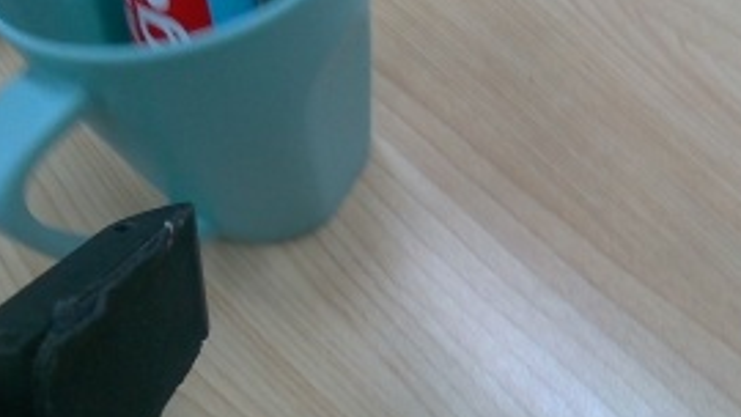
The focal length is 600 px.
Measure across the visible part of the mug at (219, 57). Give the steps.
True span ≈ 8.1 cm
Edges: (26, 57), (369, 57)
Apparent span = 369 − 26 = 343 px
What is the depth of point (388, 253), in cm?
20.1
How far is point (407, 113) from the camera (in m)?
0.230
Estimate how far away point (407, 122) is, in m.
0.228
